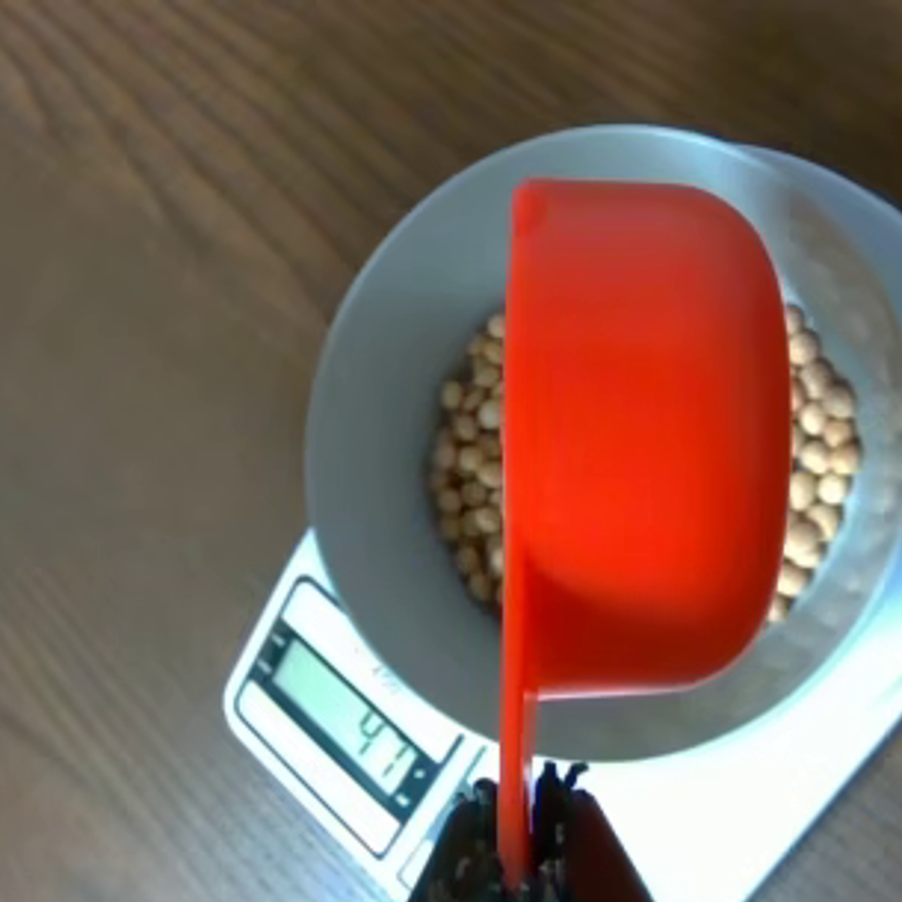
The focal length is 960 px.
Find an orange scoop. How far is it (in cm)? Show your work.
Location: (646, 341)
Opposite edges: (508, 533), (783, 537)
Span in the image = √((783 - 508)² + (537 - 533)²) = 275 px
Real span ≈ 2.8 cm
Distance from the camera = focal length × real span / span in the image = 960 × 2.8 / 275 = 9.8 cm
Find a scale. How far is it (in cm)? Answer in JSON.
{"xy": [371, 755], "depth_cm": 27.6}
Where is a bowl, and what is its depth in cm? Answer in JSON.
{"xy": [424, 297], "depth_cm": 20.9}
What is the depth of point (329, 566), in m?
0.199
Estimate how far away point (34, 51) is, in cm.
35.6
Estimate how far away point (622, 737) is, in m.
0.182
